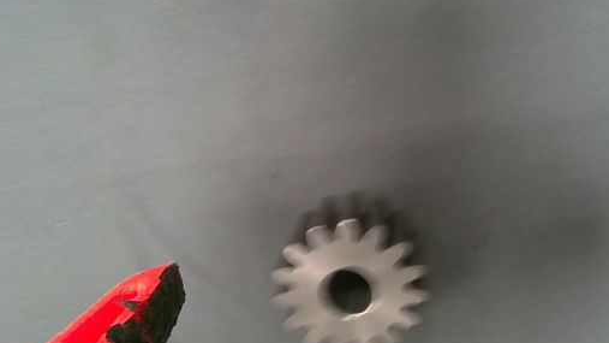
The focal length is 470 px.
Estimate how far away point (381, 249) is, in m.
0.13
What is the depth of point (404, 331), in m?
0.17
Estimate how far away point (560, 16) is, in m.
0.14
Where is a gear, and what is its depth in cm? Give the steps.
Position in the image: (342, 267)
Endpoints: (286, 288), (417, 288)
Apparent span = 417 − 286 = 131 px
Real span ≈ 3.7 cm
Distance from the camera = focal length × real span ÷ apparent span = 470 × 3.7 ÷ 131 = 13.3 cm
